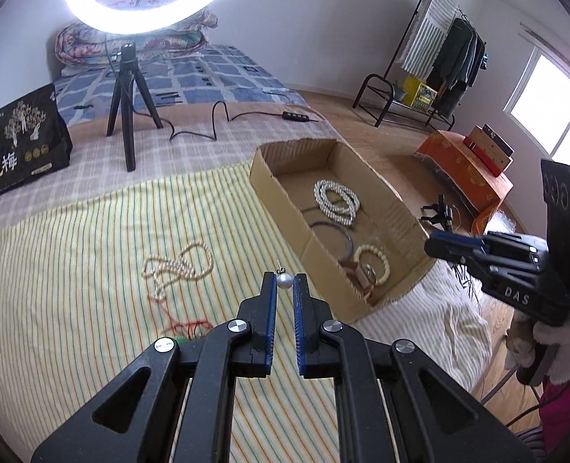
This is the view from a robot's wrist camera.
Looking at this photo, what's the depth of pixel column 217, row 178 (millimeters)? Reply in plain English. 335 millimeters from the camera.
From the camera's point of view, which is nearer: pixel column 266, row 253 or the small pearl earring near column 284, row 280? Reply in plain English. The small pearl earring near column 284, row 280 is closer.
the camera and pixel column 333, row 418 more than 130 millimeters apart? yep
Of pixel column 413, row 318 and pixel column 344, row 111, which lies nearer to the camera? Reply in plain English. It looks like pixel column 413, row 318 is nearer.
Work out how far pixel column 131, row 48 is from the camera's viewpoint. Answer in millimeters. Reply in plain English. 209 millimeters or so.
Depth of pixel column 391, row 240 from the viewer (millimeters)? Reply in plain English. 347 millimeters.
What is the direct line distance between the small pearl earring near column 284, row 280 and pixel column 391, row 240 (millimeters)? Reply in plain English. About 263 millimeters, straight-line.
